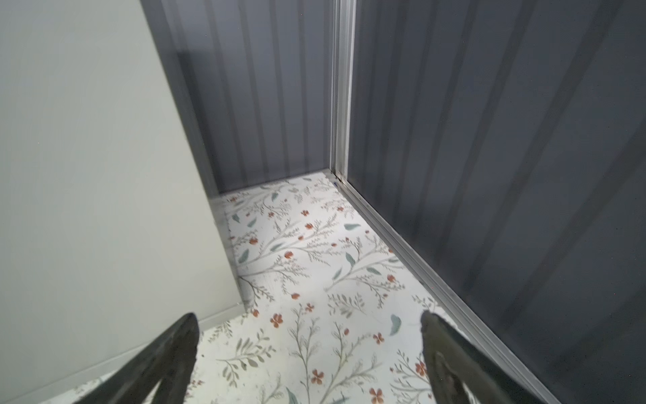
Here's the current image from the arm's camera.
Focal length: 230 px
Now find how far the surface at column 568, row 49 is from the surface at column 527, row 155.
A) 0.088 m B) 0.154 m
A
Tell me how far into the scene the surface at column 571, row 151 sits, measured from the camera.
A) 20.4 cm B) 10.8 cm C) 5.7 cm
A
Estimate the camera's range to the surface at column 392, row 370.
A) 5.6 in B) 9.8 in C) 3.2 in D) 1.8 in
B
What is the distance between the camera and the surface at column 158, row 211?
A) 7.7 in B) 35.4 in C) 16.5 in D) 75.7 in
A
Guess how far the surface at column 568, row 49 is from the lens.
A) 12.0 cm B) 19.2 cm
B
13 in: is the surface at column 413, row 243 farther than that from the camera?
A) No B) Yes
B
